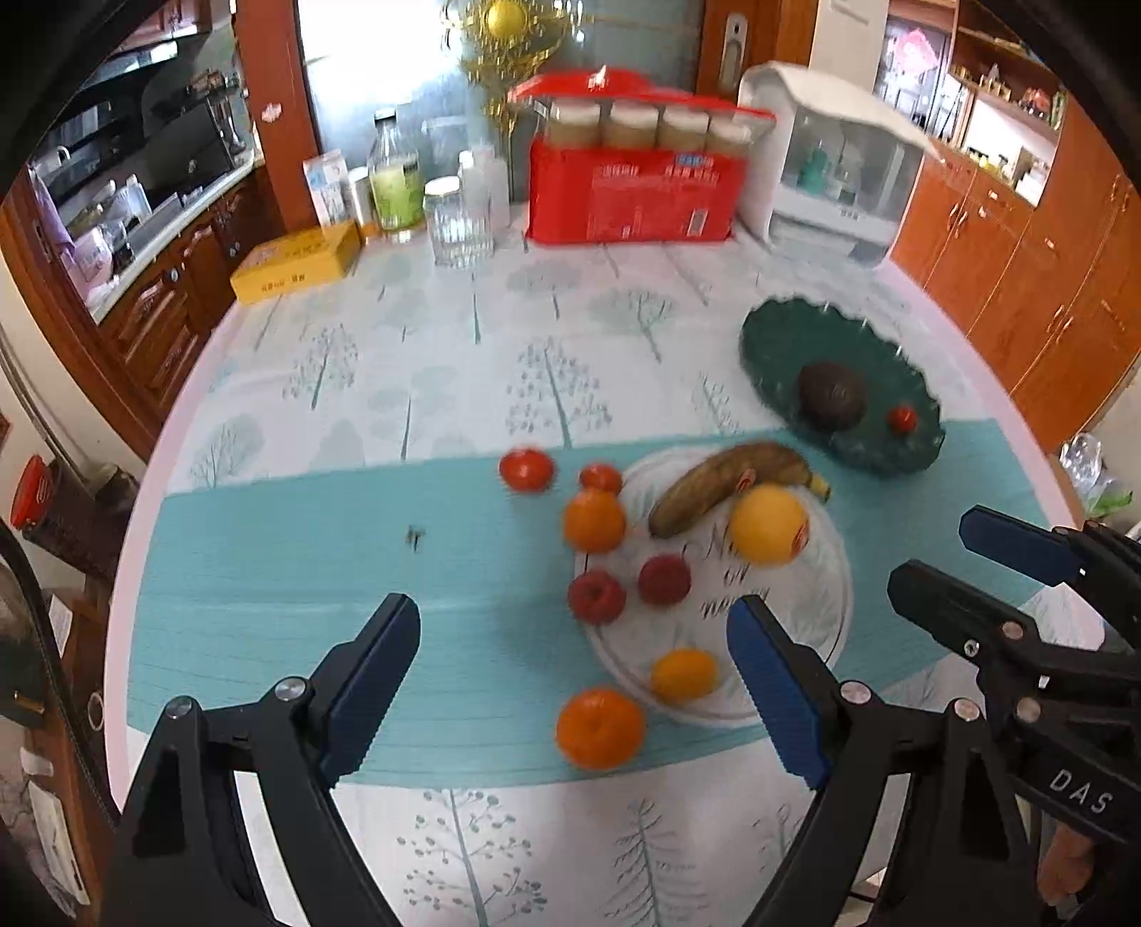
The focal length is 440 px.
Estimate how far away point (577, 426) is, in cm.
34.3
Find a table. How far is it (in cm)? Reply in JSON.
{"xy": [299, 399], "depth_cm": 36.0}
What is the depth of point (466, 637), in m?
0.253
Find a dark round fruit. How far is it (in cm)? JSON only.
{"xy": [830, 397], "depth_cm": 30.8}
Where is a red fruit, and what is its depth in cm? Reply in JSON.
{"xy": [664, 578], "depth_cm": 25.0}
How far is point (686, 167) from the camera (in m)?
0.413
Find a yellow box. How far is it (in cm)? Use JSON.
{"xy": [297, 260], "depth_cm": 44.1}
